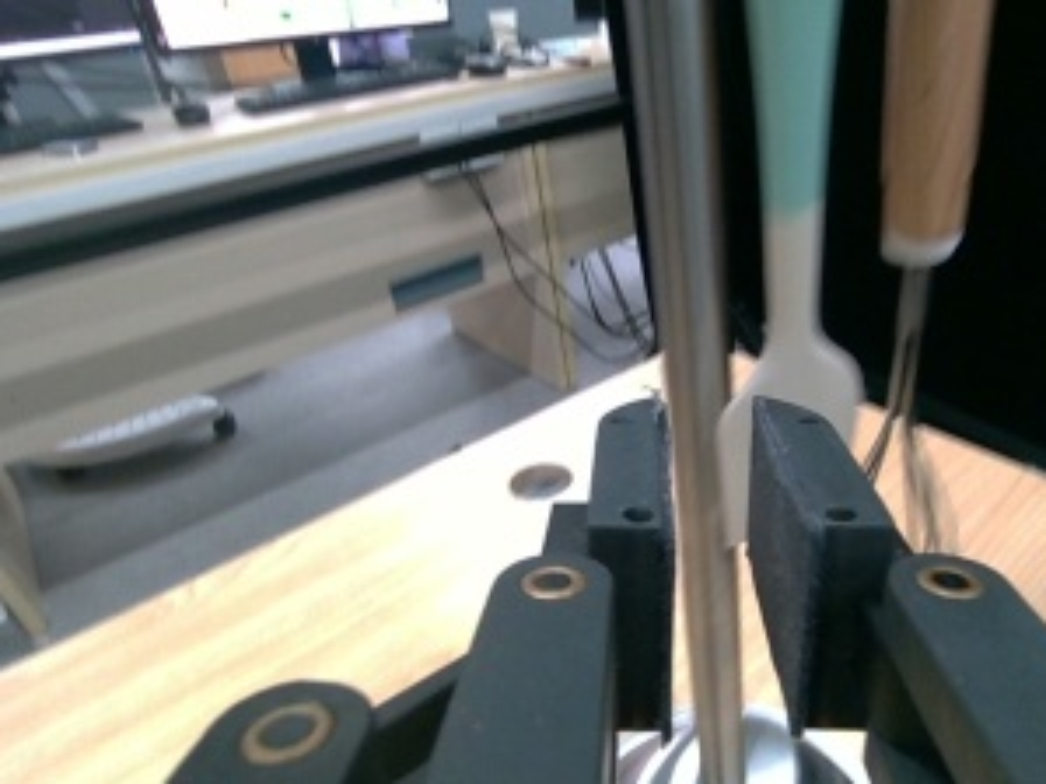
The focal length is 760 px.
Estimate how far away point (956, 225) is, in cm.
16.3
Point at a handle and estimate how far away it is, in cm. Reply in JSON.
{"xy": [932, 208], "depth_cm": 15.9}
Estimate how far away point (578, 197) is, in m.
1.68
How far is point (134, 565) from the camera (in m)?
1.46
